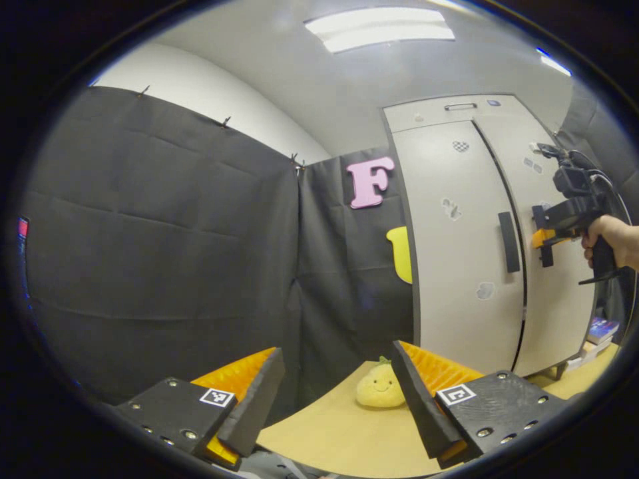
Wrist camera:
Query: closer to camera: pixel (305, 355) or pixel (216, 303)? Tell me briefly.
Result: From the camera's viewpoint, the closer of pixel (305, 355) and pixel (216, 303) is pixel (216, 303).
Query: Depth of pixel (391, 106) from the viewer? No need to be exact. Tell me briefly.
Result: The distance between the lens and pixel (391, 106) is 58cm.
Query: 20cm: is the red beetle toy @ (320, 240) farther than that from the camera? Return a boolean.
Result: I don't see any red beetle toy in this image.
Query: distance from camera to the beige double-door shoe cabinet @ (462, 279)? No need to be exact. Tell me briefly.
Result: The distance from the camera to the beige double-door shoe cabinet @ (462, 279) is 39cm.
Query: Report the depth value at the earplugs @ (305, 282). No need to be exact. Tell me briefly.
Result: I can't tell, because I don't see any earplugs.
